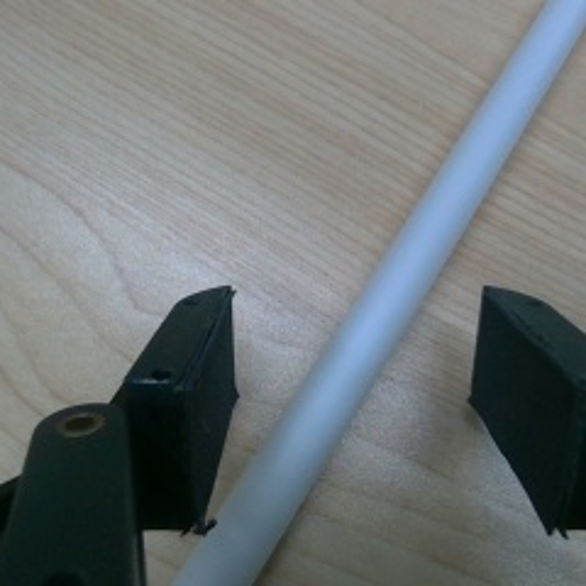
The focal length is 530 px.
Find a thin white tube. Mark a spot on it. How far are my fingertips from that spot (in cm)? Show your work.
Where the fingertips would meet: at (353, 323), depth ≈ 11.2 cm
Thin white tube: at (264, 501), depth ≈ 9.2 cm
Ahead = object depth - fingertip depth = 9.2 - 11.2 = -2.0 cm
Right of the fingertips ≈ -1.7 cm
Down from the fingertips ≈ 3.0 cm
Straight-line distance = sqrt(ahead^2 + right^2 + down^2) = sqrt((-2.0)^2 + (-1.7)^2 + 3.0^2) = 4.0 cm
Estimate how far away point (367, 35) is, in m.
0.142
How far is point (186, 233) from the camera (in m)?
0.123
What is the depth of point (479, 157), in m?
0.124
